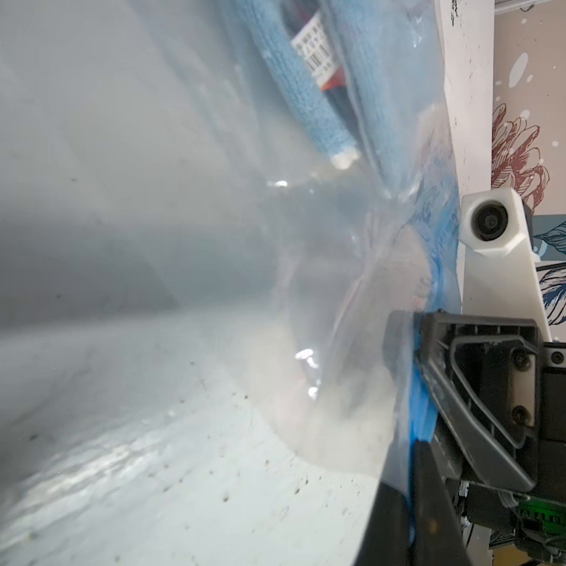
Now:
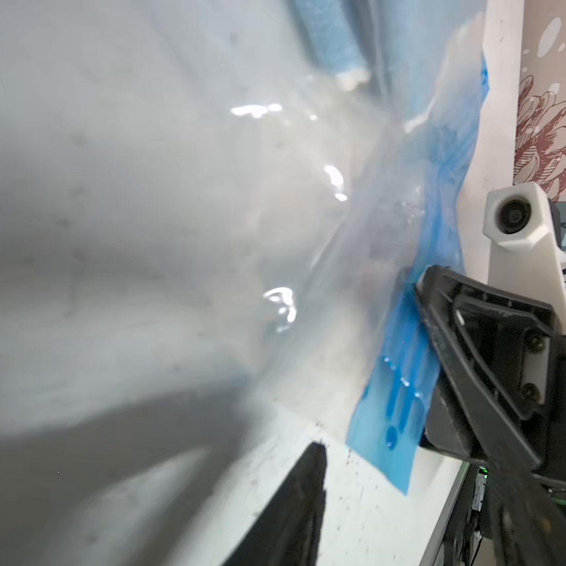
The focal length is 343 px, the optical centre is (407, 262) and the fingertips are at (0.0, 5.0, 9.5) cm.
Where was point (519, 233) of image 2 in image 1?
[497, 240]
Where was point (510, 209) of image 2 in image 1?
[486, 215]
